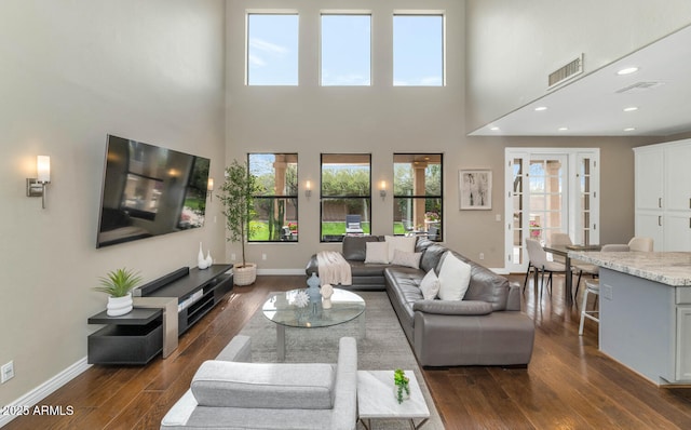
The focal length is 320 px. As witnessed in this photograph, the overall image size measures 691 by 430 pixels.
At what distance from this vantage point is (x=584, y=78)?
3369mm

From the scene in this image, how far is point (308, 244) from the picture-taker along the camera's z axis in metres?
6.79

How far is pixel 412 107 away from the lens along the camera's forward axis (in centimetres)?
675

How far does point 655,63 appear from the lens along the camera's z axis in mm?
2943

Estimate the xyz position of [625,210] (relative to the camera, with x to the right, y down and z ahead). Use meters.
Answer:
(5.74, -0.10, 6.60)

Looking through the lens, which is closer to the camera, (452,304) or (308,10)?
(452,304)

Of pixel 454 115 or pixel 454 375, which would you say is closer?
pixel 454 375

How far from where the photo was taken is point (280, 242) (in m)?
6.81

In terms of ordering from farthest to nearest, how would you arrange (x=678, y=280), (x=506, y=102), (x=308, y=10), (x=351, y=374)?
(x=308, y=10)
(x=506, y=102)
(x=678, y=280)
(x=351, y=374)

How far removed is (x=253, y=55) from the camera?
6797 mm

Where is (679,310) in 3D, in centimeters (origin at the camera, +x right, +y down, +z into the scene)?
(267, 76, 257)

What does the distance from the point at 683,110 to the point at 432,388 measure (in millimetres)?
5313

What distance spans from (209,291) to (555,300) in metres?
5.14

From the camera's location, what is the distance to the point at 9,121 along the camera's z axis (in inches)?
90.8

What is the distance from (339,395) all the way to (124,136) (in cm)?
358

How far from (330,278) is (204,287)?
6.31 ft

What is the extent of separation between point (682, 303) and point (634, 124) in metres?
4.28

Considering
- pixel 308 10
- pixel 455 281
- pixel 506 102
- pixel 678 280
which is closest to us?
pixel 678 280

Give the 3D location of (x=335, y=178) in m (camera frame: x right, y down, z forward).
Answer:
(-0.22, -0.77, 6.85)

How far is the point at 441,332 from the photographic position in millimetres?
2896

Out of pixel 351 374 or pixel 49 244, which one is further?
pixel 49 244

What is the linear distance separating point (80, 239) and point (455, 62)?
694 centimetres

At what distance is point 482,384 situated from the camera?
2.75 metres
